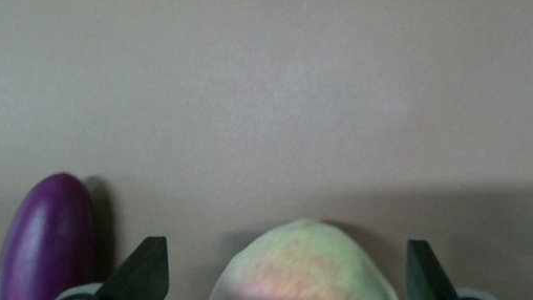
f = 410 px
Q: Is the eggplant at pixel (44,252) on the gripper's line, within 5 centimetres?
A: nope
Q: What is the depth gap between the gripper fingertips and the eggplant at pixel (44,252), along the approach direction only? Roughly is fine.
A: 1 centimetre
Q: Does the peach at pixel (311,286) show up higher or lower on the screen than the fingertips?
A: lower
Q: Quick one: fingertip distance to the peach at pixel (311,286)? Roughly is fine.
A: 3 centimetres
